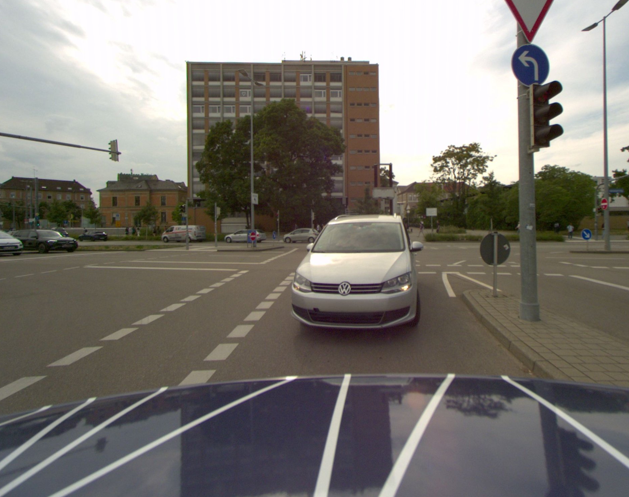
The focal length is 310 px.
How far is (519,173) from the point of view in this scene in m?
3.87

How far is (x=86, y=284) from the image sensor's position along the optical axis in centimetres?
1018

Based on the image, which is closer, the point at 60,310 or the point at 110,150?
the point at 60,310

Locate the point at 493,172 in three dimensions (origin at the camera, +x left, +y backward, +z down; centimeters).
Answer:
(-1720, -2704, -725)

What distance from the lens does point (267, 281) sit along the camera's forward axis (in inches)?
362

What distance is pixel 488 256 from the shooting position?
5.13m

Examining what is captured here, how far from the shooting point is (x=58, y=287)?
9.83 m

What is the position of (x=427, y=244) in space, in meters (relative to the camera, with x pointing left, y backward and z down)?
(-9.82, -25.50, -0.30)

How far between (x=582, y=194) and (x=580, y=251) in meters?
16.9

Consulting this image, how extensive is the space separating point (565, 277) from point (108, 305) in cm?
1179

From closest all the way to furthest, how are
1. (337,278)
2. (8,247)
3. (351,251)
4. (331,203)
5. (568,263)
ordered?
(337,278), (351,251), (568,263), (8,247), (331,203)

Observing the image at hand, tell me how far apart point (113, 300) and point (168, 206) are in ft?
274

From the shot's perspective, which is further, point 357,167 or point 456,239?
point 357,167

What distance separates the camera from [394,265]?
448cm

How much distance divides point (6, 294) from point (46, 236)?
1885 cm

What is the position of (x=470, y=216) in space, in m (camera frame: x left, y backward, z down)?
(-27.08, -49.71, -5.47)

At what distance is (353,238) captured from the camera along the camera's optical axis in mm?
6064

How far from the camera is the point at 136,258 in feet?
58.5

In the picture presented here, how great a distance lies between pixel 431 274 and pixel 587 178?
105 feet

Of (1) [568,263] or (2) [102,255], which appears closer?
(1) [568,263]

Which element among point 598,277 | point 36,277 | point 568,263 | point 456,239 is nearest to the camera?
point 598,277

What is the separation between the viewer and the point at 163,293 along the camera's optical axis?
8.24 metres

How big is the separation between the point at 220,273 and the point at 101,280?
357cm
